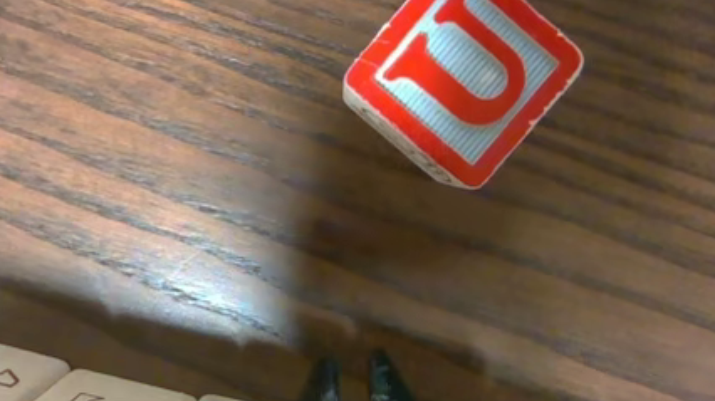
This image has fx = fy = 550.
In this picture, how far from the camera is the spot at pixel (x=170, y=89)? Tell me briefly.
120 mm.
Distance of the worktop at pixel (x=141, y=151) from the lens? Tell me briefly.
121 mm, roughly.
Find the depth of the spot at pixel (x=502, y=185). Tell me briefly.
Depth: 124 mm.
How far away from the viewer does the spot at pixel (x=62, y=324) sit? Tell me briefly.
The spot at pixel (x=62, y=324) sits about 123 mm away.
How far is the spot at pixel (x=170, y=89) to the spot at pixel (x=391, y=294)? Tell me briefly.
Close to 68 mm.
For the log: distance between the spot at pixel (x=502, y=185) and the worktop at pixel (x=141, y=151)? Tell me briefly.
They're about 82 mm apart.
